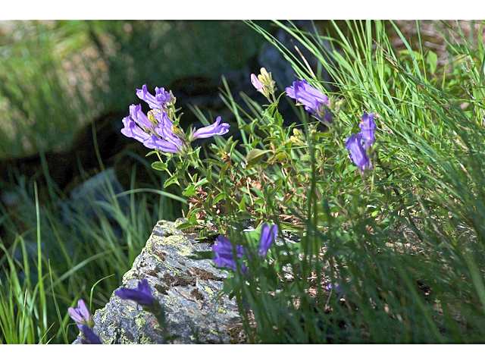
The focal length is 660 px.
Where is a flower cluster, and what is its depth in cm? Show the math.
Position in the image: (163, 123)
Edges: (126, 116), (224, 133)
Apparent span = sqrt((224 - 126)^2 + (133 - 116)^2) = 99 px
Physical span: about 9.0 cm
Distance = focal length * physical span / apparent span = 660 * 9.0 / 99 = 60.0 cm
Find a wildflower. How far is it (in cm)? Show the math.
Position in the image: (151, 130)
Edges: (126, 116), (179, 147)
Apparent span = sqrt((179 - 126)^2 + (147 - 116)^2) = 61 px
Physical span: about 5.6 cm
Distance = focal length * physical span / apparent span = 660 * 5.6 / 61 = 60.6 cm
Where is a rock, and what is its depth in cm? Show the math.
Position in the image: (173, 295)
Edges: (74, 342), (226, 277)
Apparent span = sqrt((226 - 74)^2 + (342 - 277)^2) = 165 px
Physical span: about 14.8 cm
Distance = focal length * physical span / apparent span = 660 * 14.8 / 165 = 59.2 cm
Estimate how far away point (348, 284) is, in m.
0.516
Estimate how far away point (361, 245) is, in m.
0.535
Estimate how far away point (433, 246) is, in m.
0.561
